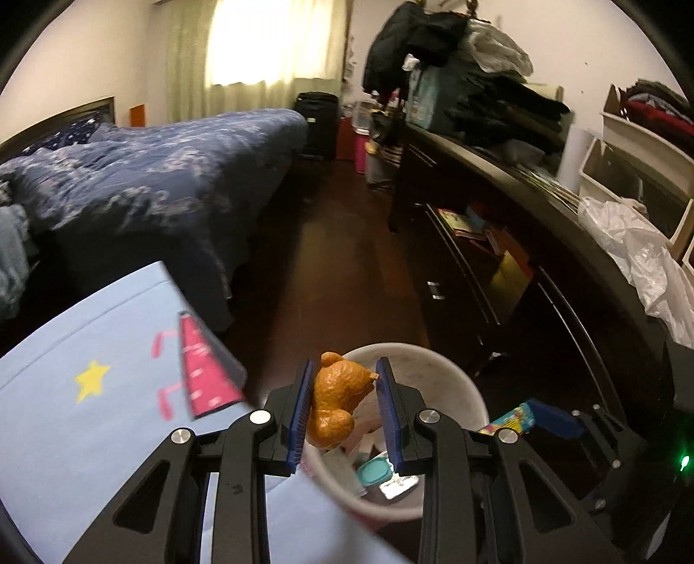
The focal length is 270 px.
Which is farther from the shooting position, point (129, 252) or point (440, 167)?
point (440, 167)

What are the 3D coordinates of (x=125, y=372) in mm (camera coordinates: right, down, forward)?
(-200, 68, 177)

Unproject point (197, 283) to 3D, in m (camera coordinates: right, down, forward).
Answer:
(-0.325, -0.035, 0.532)

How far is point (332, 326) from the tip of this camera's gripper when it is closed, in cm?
78.1

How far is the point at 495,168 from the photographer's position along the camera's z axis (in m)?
0.45

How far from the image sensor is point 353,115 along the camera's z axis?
6.615ft

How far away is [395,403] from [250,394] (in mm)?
696

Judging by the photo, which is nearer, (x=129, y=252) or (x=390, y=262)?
(x=129, y=252)

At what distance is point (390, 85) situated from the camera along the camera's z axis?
1.17 metres

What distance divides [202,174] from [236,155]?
186 mm

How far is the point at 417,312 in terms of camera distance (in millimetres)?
993

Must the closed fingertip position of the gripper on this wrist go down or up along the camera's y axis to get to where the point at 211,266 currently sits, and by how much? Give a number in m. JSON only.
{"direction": "up", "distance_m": 0.101}

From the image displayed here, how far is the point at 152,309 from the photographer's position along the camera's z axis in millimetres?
237

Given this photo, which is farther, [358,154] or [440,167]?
[358,154]

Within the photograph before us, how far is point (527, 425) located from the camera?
0.487 ft

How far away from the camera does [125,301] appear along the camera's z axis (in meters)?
0.24

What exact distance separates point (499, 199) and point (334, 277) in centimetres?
74.9

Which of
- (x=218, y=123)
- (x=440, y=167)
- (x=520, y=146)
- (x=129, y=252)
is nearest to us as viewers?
(x=129, y=252)

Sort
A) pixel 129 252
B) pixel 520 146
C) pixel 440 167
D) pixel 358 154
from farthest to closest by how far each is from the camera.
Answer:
pixel 358 154 → pixel 440 167 → pixel 520 146 → pixel 129 252

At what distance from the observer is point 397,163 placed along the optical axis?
1555mm

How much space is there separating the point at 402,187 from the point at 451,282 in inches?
27.67

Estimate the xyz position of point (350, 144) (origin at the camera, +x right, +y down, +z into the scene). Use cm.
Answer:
(8.1, -153.0, 233.5)

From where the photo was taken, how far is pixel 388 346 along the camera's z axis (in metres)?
0.33

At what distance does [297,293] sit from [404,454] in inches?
38.01

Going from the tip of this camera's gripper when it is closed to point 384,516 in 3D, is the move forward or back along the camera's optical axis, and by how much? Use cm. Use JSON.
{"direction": "forward", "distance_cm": 5.5}

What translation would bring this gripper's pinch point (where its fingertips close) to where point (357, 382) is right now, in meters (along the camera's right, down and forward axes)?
(0.006, 0.001, -0.022)

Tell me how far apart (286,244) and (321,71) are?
223.3 centimetres
